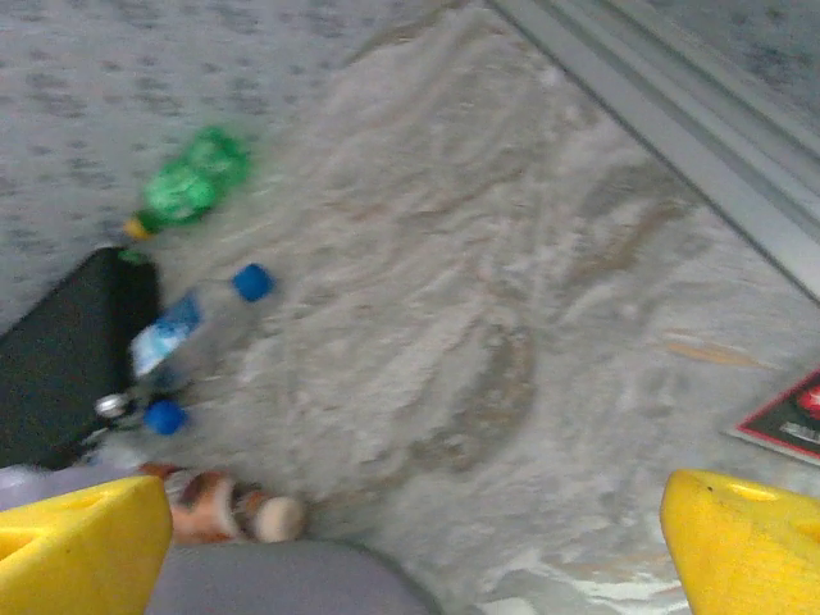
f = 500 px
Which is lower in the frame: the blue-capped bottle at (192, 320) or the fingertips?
the fingertips
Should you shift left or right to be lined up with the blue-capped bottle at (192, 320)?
left
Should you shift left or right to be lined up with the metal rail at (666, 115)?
right
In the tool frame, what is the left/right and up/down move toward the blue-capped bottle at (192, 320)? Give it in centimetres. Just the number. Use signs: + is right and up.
[-19.0, -12.3]
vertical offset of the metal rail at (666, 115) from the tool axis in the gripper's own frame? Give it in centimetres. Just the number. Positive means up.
4.7
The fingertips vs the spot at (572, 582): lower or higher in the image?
higher
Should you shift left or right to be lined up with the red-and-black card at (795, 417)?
right
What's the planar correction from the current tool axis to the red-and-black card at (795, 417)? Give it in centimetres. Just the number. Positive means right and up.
[18.6, -7.9]
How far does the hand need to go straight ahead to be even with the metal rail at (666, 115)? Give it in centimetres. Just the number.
27.8
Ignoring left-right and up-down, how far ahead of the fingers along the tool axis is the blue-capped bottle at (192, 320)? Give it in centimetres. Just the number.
31.8
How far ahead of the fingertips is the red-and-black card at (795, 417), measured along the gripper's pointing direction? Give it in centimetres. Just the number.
12.5
